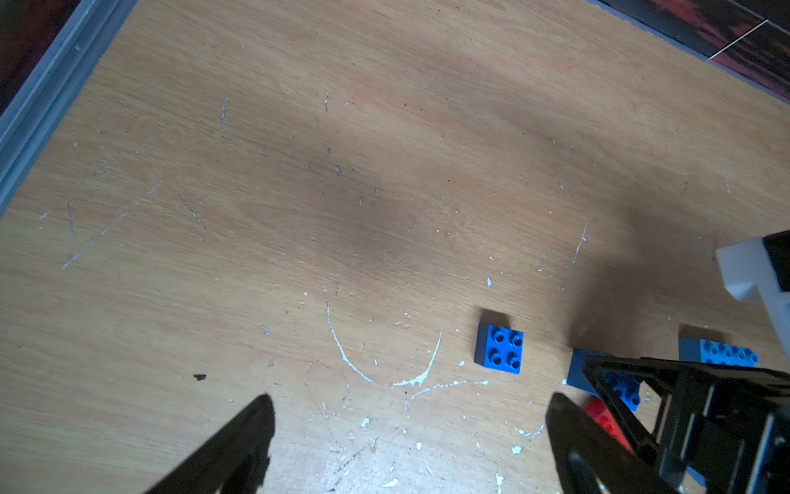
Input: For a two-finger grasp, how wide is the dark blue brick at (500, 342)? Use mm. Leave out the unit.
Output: 37
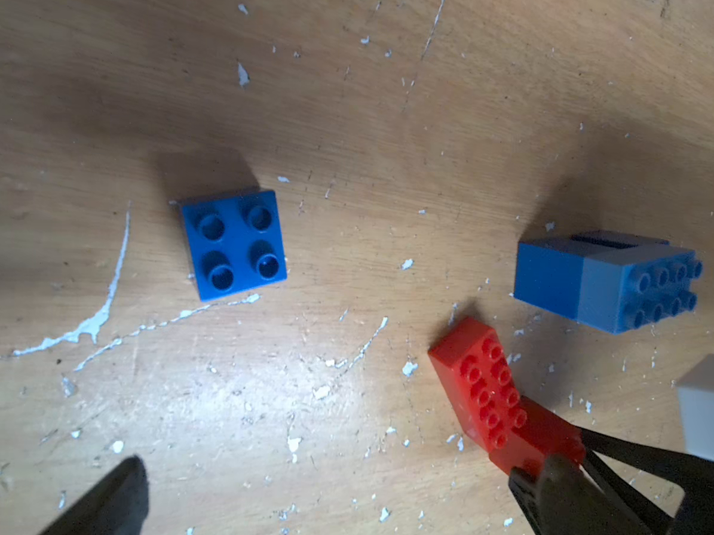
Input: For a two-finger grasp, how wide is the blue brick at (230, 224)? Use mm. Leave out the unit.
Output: 31
